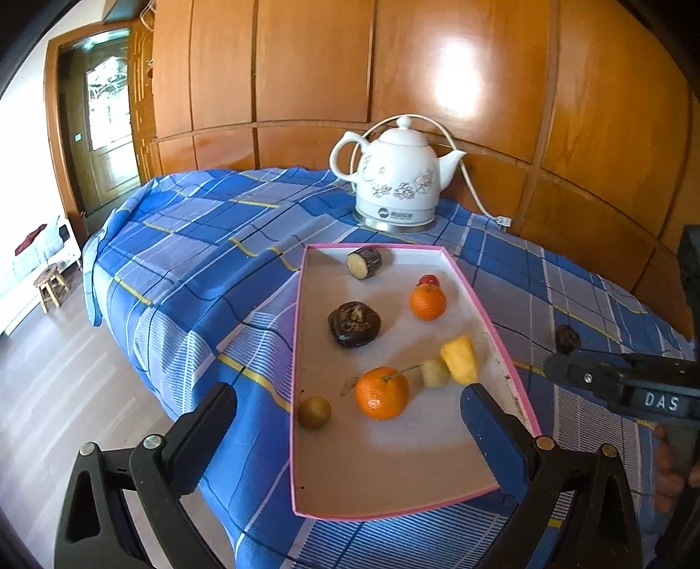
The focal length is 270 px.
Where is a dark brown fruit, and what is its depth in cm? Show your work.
Position in the image: (353, 324)
Edges: (332, 335), (377, 313)
Span in pixels = √((377 − 332)² + (335 − 313)²) = 50 px
Physical span ≈ 4.8 cm
Depth = focal length × physical span ÷ span in pixels = 270 × 4.8 ÷ 50 = 25.9 cm
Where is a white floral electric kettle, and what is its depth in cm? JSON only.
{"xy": [396, 180], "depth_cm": 38.1}
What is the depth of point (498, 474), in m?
0.066
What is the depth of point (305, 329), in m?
0.265
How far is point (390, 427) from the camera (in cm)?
19.4
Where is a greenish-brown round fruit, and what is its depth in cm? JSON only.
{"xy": [314, 412], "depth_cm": 18.1}
